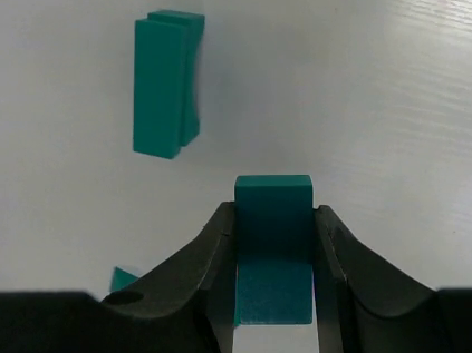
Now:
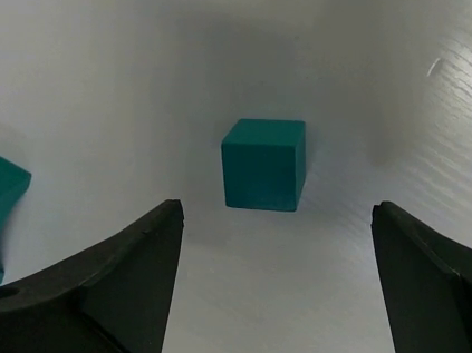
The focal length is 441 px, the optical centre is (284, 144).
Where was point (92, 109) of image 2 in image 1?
out of view
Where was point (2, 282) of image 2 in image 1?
[200, 131]
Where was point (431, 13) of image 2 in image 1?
out of view
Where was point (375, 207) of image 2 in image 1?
on the gripper
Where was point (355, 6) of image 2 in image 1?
out of view
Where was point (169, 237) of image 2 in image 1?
on the gripper
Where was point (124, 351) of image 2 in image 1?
on the gripper
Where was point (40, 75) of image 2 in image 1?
out of view
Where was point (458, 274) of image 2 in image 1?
on the gripper
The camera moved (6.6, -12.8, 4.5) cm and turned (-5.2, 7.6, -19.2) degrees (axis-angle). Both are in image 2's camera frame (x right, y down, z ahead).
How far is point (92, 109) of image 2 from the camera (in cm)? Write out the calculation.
In image 1: out of view, so can't triangulate
Depth ≈ 17.7 cm
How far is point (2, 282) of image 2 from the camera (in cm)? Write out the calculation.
In image 1: (200, 131)
Lens distortion: small
Without the rotation = (200, 131) rotated by (5.2, -7.6, 19.2) degrees = (154, 52)
Parallax in y = 52 − 282 = -230 px
Pixels from centre = 52 − 144 = -92 px
Depth = (focal length × move down − pixels from centre × move ahead) / parallax = (441 × (-12.8) − (-92) × 4.5) / (-230) = (-5644.8 − (-414)) / (-230) = -5230.8 / (-230) = 22.7 cm
